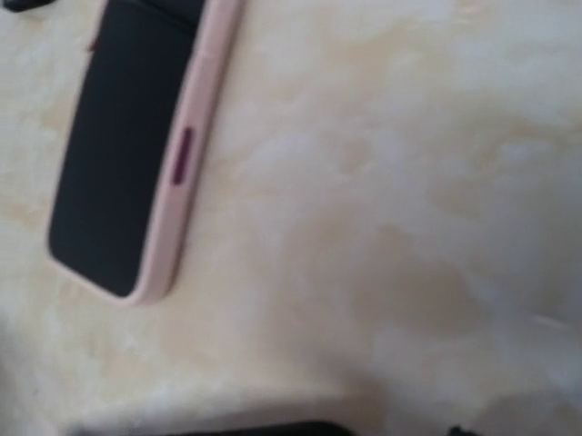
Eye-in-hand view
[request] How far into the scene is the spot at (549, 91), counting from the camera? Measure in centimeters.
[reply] 9.5 cm
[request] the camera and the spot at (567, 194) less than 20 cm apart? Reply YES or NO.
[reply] YES
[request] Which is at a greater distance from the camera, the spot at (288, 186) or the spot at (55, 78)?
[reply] the spot at (55, 78)
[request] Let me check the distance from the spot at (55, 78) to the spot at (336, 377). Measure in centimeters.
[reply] 20.5 cm
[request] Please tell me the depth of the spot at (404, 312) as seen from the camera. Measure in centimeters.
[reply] 10.8 cm
